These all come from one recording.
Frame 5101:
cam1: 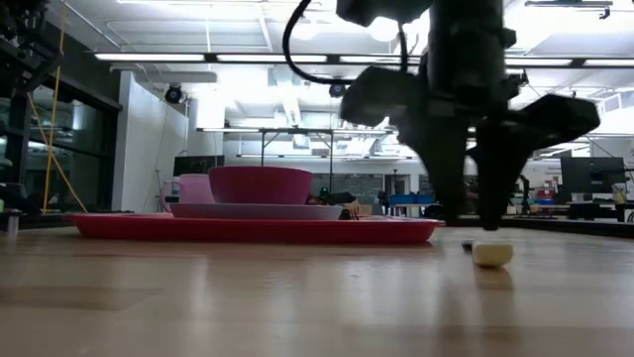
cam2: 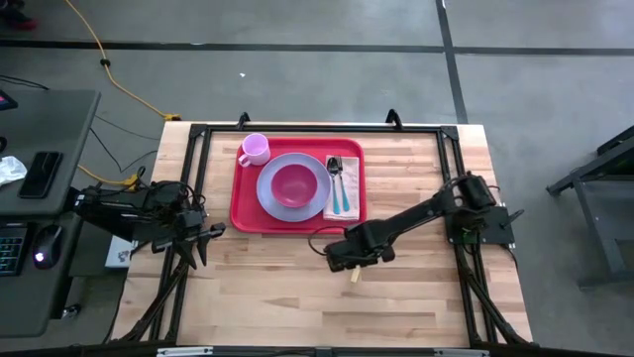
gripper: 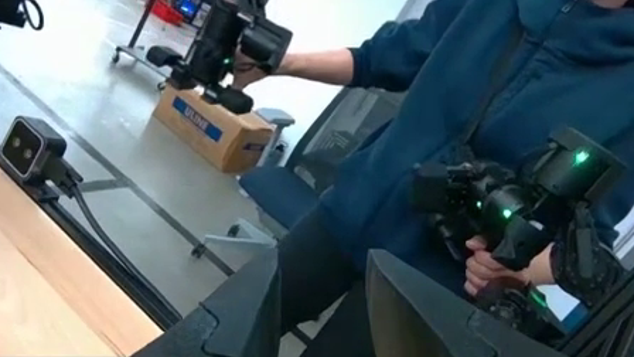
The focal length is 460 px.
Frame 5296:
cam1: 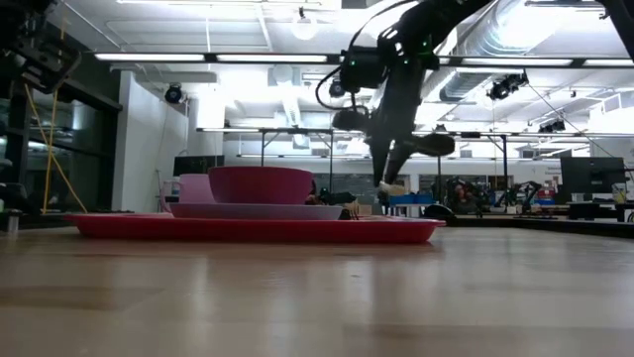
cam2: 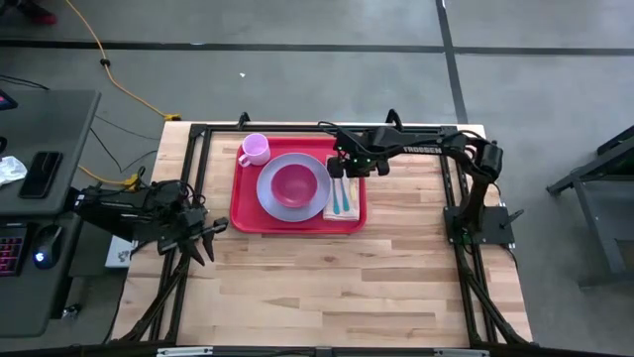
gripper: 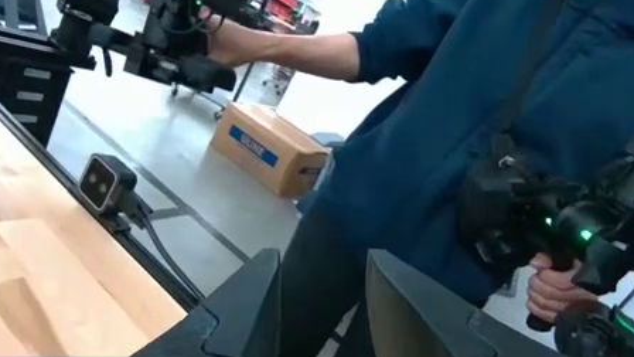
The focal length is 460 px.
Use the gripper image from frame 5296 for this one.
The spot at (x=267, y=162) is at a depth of 3.02 m.
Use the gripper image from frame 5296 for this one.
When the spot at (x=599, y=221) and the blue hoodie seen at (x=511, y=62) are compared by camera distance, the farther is the blue hoodie seen at (x=511, y=62).
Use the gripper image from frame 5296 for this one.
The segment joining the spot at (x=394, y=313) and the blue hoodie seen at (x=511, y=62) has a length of 0.55 m.
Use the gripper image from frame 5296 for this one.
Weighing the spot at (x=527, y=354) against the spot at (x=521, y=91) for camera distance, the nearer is the spot at (x=527, y=354).
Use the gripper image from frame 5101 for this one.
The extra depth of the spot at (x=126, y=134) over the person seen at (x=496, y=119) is 2.12 m.
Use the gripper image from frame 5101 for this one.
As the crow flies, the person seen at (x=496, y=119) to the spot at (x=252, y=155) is 2.55 m.
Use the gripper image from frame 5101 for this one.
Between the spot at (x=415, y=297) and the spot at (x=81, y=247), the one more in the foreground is the spot at (x=415, y=297).
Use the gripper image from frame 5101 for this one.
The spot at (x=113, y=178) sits 2.20 m from the camera.
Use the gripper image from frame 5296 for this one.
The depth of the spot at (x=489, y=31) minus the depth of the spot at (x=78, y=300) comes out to 0.23 m.
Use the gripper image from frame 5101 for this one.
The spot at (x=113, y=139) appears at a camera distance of 2.57 m.
